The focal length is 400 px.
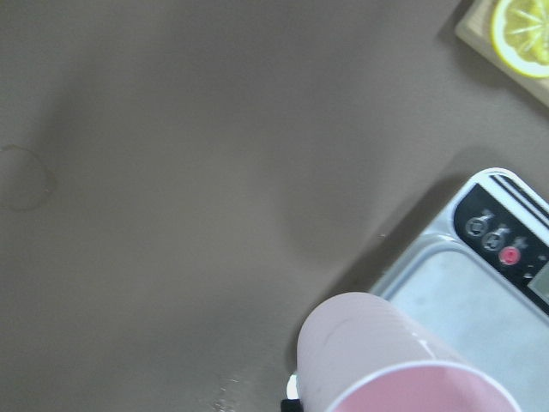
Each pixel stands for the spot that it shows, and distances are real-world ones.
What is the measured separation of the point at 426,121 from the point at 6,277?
30.6 cm

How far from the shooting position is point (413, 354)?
0.471 feet

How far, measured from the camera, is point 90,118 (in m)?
0.264

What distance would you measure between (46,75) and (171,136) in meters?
0.090

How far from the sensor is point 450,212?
24.7 centimetres

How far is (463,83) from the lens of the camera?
25.8 cm

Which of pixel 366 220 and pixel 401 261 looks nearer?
pixel 401 261

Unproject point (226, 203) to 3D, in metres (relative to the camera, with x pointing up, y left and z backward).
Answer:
(0.003, 0.033, -0.269)

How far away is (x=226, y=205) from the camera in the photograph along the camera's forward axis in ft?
0.884

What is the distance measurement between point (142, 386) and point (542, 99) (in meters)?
0.335

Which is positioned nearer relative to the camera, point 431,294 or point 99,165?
point 431,294

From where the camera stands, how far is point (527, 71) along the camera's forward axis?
0.777ft

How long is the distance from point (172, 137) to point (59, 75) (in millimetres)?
83

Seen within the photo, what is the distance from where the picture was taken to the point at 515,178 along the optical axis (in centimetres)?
24.9

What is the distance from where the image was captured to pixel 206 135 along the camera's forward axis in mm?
264

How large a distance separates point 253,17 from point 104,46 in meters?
0.098

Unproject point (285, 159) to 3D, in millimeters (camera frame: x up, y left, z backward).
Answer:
(33, -7, -265)

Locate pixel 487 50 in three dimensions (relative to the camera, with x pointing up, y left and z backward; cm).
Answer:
(9.8, -13.2, -24.7)

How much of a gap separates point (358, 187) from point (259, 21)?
4.90 inches

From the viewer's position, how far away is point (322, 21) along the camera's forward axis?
10.01 inches
